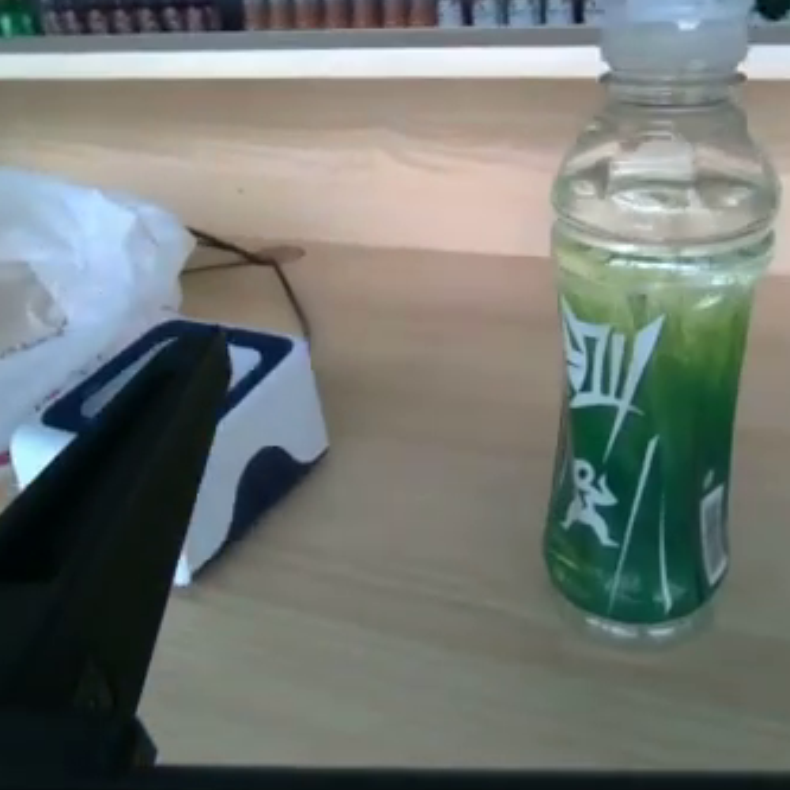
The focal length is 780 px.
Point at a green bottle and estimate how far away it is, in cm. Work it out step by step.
Location: (655, 404)
Opposite edges: (559, 292), (755, 297)
Apparent span = sqrt((755 - 559)^2 + (297 - 292)^2) = 196 px
True span ≈ 5.8 cm
Depth = focal length * true span / apparent span = 780 * 5.8 / 196 = 23.1 cm
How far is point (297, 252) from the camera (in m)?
0.665
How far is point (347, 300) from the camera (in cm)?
56.8
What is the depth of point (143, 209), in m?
0.530
